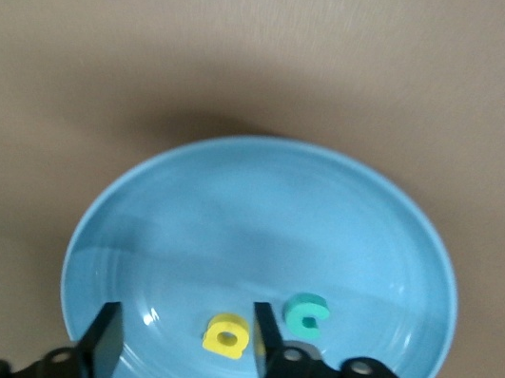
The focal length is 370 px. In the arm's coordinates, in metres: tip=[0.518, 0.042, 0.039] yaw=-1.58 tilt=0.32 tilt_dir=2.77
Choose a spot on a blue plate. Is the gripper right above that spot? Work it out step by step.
Blue plate: pixel (223, 224)
Where the gripper would land: (200, 263)
Error right in the picture ≈ 0.012 m
Error up in the picture ≈ 0.024 m
Picture right, in the arm's axes = (cos(yaw), sin(yaw)) = (cos(-1.58), sin(-1.58)) = (-0.009, -1.000)
Picture up, in the arm's axes = (-sin(yaw), cos(yaw)) = (1.000, -0.009)
Move = error right × picture right + error up × picture up = 0.012 × (-0.009, -1.000) + 0.024 × (1.000, -0.009) = (0.024, -0.012) m
Goal = tip + move = (0.518, 0.042) + (0.024, -0.012) = (0.542, 0.030) m
Length of the move = √(0.024² + (-0.012)²) = 0.027 m
Lined up (within 0.02 m)? 0.027 ≥ 0.02, so no
